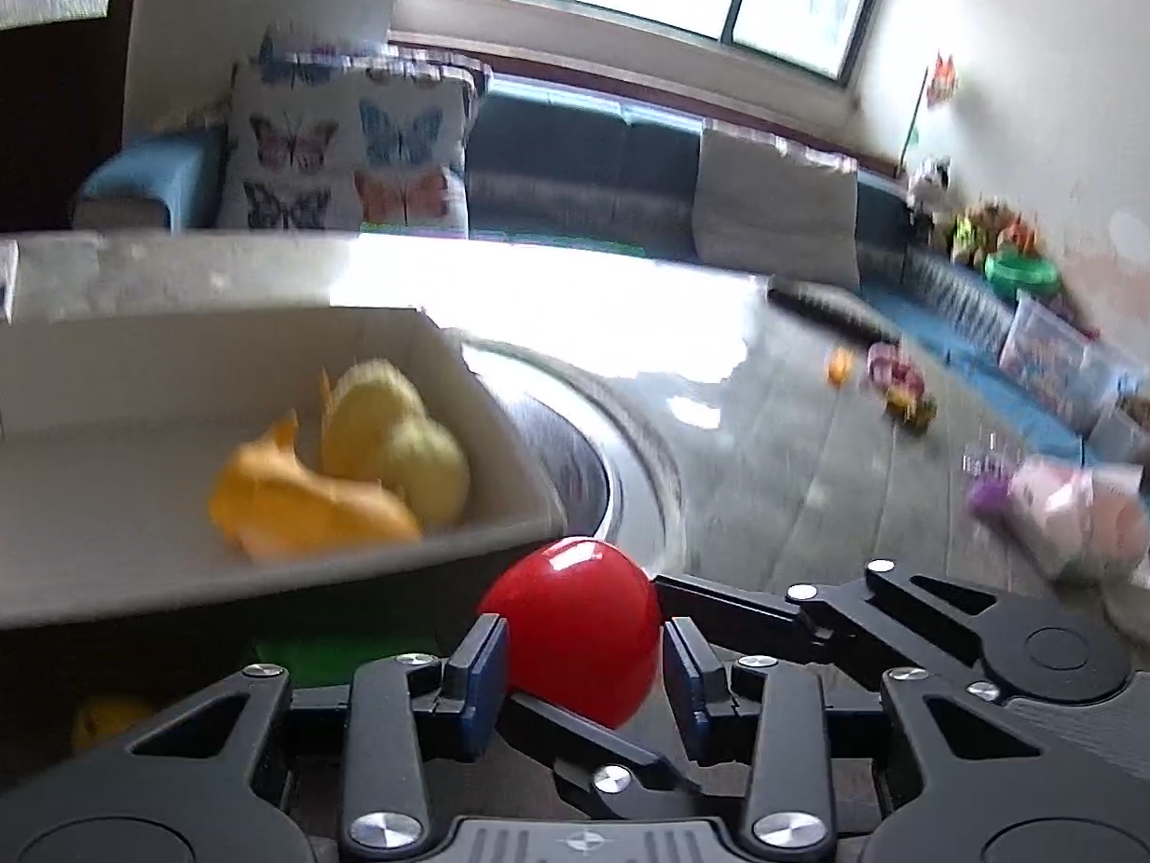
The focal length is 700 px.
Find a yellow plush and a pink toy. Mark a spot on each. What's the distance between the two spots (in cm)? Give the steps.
Yellow plush: pixel (398, 453), depth ≈ 27.4 cm
Pink toy: pixel (1078, 518), depth ≈ 39.7 cm
Offset across the image ≈ 42.2 cm
Depth offset = 39.7 - 27.4 = 12.3 cm
Straight-line distance = √(offset across the image² + depth offset²) = √(42.2² + 12.3²) = 44.0 cm
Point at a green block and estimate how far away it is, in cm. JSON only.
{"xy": [333, 653], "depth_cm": 20.2}
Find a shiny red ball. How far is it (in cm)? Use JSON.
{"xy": [575, 630], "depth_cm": 17.5}
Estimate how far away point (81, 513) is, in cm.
25.6
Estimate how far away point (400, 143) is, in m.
1.496
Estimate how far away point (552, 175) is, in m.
1.885
